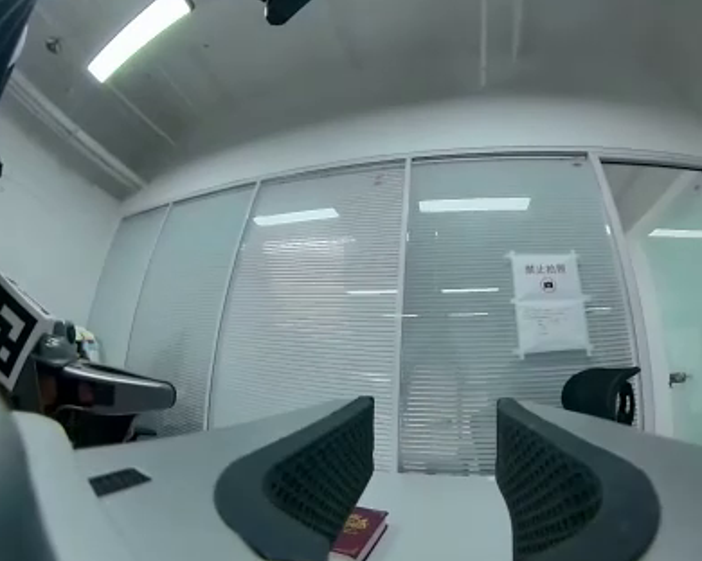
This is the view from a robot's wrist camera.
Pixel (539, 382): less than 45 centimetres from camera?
nope
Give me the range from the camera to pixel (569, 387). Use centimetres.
60.6
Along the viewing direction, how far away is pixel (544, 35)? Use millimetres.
1263
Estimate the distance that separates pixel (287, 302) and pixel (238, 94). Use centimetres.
239.7
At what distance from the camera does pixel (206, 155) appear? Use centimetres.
242.4
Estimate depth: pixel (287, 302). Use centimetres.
148.0
